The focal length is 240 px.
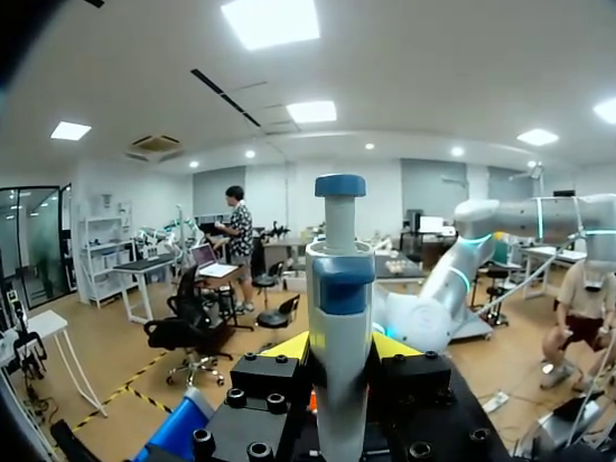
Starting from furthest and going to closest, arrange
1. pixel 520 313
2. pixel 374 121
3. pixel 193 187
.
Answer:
pixel 193 187 > pixel 374 121 > pixel 520 313

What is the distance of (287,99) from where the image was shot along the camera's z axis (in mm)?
2535

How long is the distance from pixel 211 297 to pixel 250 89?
95.01 inches

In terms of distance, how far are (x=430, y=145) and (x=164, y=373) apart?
16.641 ft

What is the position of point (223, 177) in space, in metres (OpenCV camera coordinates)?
(-2.173, -1.358, 5.705)

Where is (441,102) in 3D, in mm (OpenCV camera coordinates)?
(1577, -1626, 2278)

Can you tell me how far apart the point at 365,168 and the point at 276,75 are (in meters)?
3.54

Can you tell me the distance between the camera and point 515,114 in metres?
1.96

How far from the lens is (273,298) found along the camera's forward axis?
11.242 ft

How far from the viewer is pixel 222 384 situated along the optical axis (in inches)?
58.01

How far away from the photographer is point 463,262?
0.46m

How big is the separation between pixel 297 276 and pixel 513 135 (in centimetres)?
443.6

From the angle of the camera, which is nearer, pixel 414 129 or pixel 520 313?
pixel 520 313

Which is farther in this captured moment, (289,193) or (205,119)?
(289,193)

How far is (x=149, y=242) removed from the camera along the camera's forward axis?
283.6cm

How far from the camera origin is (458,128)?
9.707ft

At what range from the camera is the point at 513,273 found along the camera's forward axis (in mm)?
3079

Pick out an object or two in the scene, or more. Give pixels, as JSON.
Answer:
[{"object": "glossy blue-and-white plastic pipette", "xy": [338, 347]}]
